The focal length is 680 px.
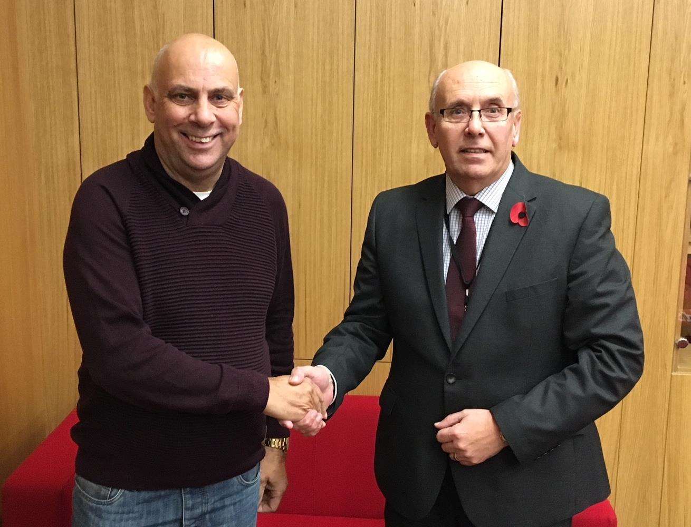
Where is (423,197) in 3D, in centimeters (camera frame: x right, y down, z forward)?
(20, -16, 170)

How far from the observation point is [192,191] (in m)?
1.51

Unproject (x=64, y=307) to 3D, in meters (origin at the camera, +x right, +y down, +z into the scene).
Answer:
(-1.18, 0.18, 2.84)

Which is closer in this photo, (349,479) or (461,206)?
(461,206)

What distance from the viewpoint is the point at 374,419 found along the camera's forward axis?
2.51 m

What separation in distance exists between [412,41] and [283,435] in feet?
5.27

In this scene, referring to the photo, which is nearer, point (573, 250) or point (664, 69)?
point (573, 250)

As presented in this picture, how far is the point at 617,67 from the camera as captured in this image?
8.50ft

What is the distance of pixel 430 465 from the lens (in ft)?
5.15

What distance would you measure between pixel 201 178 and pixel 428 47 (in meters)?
1.42

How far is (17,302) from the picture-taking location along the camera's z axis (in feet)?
8.64

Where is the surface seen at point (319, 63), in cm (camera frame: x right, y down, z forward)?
(-10, -78, 264)

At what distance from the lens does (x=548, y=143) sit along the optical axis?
266cm

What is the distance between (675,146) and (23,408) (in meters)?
2.74

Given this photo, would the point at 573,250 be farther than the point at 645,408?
No

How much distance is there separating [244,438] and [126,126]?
63.4 inches

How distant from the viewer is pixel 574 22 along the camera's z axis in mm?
2574

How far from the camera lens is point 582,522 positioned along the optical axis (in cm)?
216

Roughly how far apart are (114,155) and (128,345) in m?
1.58

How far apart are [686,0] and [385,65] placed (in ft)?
3.76

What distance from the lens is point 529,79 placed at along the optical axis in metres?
2.62
